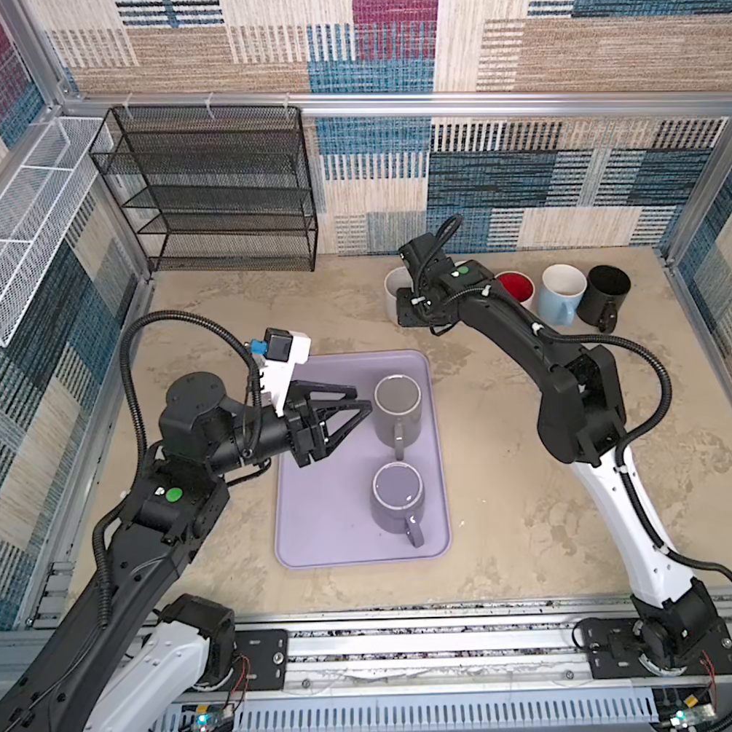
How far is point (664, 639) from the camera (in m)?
0.654
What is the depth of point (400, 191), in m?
1.154
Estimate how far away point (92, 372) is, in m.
1.059
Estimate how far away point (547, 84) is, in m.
0.968
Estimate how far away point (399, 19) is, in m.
0.870
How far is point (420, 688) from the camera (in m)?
0.736
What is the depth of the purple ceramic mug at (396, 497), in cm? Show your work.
Edges: (396, 460), (396, 534)
True size ≈ 10.5 cm
Size in the image = 534 − 460 = 74 px
Focal length ≈ 550 px
Distance = focal length × true size / size in the image = 550 × 10.5 / 74 = 78.0 cm
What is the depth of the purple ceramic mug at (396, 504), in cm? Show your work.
Edges: (369, 504), (424, 504)
True size ≈ 7.9 cm
Size in the image = 424 − 369 = 55 px
Distance = focal length × true size / size in the image = 550 × 7.9 / 55 = 79.0 cm
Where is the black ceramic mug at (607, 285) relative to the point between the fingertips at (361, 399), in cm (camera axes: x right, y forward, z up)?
44.6, 37.1, 15.6
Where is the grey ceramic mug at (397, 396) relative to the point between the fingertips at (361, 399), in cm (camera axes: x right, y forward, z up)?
4.7, 20.7, -2.8
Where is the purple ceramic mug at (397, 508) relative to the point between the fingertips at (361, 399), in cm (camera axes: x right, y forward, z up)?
4.5, 12.0, -17.5
